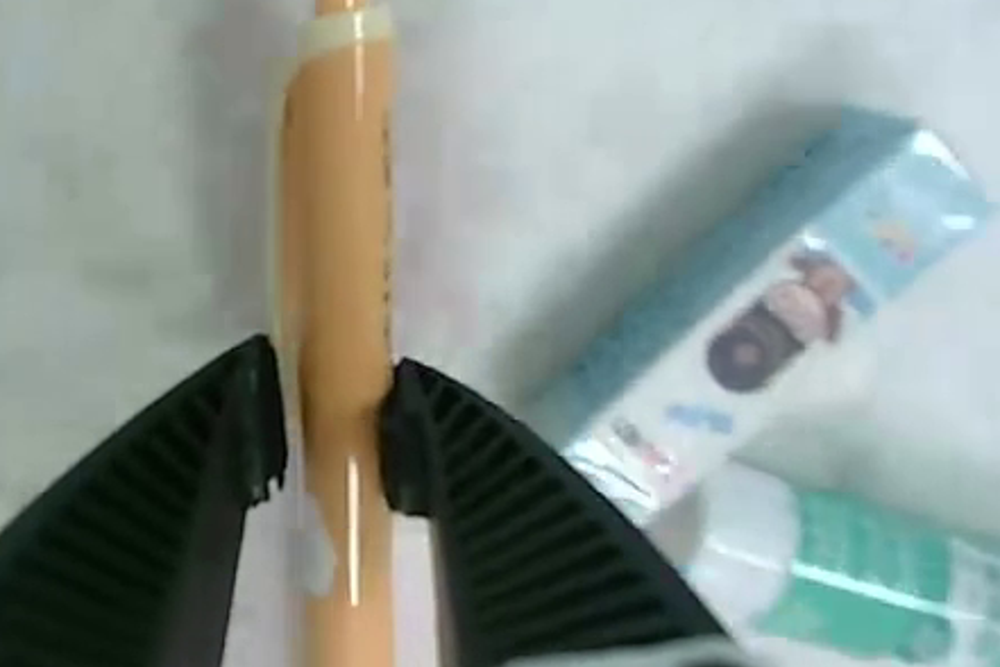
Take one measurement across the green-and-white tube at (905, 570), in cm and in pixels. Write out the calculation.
Physical size ~ 1.8 cm
Endpoints: (884, 659), (919, 518)
Size in the image = sqrt((919 - 884)**2 + (659 - 518)**2) = 145 px
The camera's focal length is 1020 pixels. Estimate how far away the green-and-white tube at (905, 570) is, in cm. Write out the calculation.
Distance from the camera = focal length * physical size / size in the image = 1020 * 1.8 / 145 = 12.7 cm
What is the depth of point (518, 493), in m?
0.10
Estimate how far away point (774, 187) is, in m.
0.13
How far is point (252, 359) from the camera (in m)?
0.12
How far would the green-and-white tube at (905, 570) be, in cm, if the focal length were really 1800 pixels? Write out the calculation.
Distance from the camera = focal length * physical size / size in the image = 1800 * 1.8 / 145 = 22.3 cm
